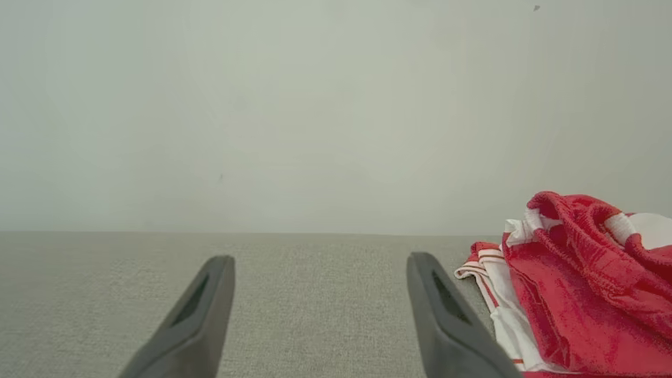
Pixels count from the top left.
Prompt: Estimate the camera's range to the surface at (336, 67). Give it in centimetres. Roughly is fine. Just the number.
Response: 52

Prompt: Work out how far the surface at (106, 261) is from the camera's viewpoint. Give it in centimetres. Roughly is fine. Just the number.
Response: 36

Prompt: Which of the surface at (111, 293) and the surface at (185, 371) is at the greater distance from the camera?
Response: surface at (111, 293)

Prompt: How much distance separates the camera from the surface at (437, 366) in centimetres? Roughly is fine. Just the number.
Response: 8

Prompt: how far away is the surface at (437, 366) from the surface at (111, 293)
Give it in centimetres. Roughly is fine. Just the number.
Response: 30

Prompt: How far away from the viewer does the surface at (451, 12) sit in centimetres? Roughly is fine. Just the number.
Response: 50

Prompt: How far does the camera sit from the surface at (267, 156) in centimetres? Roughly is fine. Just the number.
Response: 57

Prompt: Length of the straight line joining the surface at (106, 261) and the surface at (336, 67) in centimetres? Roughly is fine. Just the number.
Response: 33

